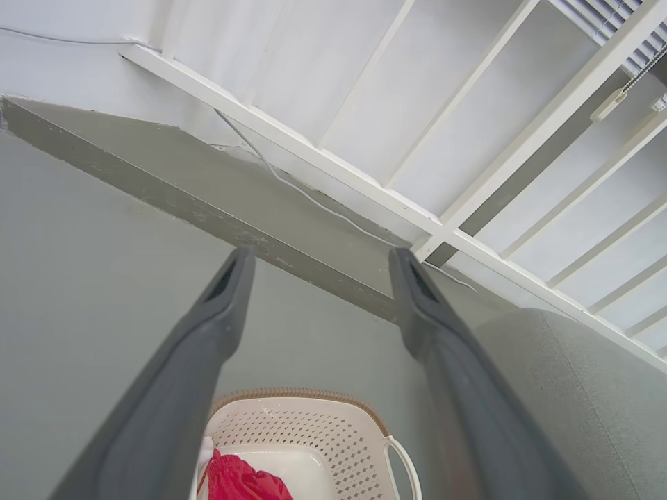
Query: What is the depth value of the spot at pixel (337, 238)?
Result: 934 millimeters
Query: Range to the spot at pixel (287, 112)?
Result: 795 millimeters
Query: Depth estimate for the spot at pixel (509, 104), please.
Result: 942 millimeters
Query: distance camera the spot at pixel (596, 300)
Result: 1086 millimeters
Query: How far is the spot at pixel (596, 300) away from the spot at pixel (287, 112)?
Result: 1079 millimeters
Query: Which is farther out, the spot at pixel (599, 282) or the spot at pixel (15, 177)?
Result: the spot at pixel (599, 282)
Query: What's the depth to the spot at pixel (421, 296)?
Result: 87 millimeters
Query: If you stretched a string from the spot at pixel (337, 238) straight to the spot at pixel (599, 282), how long would it be?
Result: 798 millimeters
